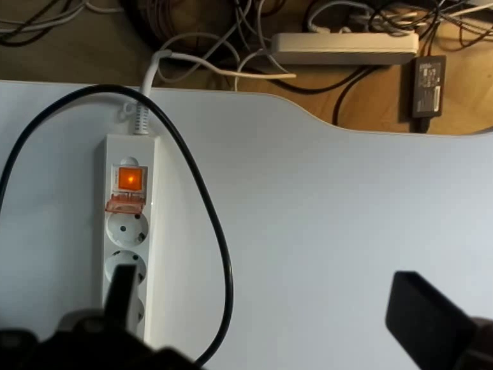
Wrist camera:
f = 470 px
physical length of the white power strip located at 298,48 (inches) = 12
